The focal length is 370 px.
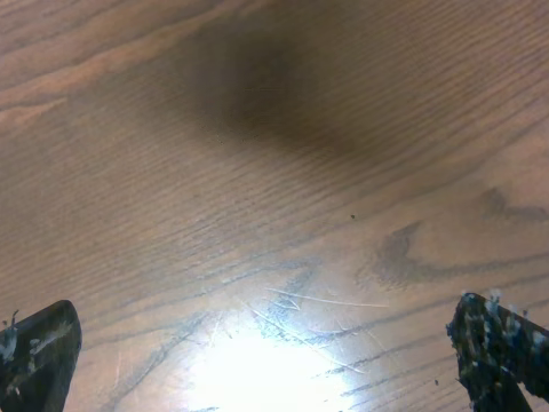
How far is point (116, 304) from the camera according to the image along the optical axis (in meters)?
0.25

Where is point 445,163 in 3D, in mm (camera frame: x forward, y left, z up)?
(254, -115, 29)

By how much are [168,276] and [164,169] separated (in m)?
0.07

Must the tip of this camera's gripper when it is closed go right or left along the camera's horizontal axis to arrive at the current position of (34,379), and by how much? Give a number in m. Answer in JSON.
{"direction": "left", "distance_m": 0.045}

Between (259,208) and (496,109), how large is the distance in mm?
174

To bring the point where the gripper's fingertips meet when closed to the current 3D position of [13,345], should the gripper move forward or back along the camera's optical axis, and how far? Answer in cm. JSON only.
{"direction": "back", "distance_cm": 2.6}

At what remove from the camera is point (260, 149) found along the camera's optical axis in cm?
25.6

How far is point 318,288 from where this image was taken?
25.3 centimetres

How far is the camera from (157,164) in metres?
0.26

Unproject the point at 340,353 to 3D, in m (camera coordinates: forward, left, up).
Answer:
(0.252, -0.044, -0.099)

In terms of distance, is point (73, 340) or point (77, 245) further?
point (77, 245)

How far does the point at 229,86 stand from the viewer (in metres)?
0.26

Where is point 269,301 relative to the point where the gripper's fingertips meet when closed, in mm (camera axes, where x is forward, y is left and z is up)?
(158, -1, -31)

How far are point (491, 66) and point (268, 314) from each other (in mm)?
225

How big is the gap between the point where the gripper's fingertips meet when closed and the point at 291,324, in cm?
16.5

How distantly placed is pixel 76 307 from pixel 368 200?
0.22 m

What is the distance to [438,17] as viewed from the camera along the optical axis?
0.842 ft

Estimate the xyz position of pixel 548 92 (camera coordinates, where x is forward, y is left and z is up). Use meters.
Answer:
(0.254, -0.183, 0.076)

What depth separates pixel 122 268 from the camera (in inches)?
10.04

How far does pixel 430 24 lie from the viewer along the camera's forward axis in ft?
0.84

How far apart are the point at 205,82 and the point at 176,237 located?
0.11 m

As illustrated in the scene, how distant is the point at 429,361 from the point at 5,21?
1.260 ft

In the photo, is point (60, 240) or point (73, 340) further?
point (60, 240)

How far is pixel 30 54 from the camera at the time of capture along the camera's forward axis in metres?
0.26
